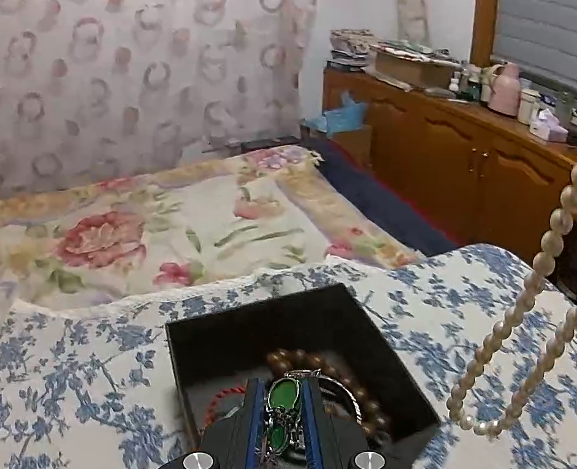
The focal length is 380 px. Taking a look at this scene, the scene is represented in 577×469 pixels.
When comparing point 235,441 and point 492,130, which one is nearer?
point 235,441

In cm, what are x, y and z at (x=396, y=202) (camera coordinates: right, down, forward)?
(32.5, -10.2, 111.2)

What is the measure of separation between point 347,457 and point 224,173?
123.8cm

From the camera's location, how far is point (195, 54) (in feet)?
5.725

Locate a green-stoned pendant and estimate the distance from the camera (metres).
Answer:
(282,400), 0.117 metres

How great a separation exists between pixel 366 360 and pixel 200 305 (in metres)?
0.510

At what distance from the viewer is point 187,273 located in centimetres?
80.5

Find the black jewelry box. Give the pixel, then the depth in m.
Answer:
(272,320), 0.258 m

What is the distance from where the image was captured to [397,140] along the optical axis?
1744mm

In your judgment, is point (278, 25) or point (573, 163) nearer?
point (573, 163)

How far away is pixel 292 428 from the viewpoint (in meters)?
0.109

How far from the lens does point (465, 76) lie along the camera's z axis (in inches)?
63.31

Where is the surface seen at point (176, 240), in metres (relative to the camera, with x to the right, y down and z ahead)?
(-0.283, 0.011, 0.927)

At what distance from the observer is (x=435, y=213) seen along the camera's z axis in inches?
64.42

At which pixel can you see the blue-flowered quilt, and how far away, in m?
(560, 430), 0.211 m

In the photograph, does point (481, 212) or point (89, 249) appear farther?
point (481, 212)

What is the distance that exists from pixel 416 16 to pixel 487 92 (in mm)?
634

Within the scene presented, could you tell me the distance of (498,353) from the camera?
28.1 cm

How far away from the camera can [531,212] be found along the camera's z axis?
46.29 inches

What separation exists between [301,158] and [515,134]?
2.648ft
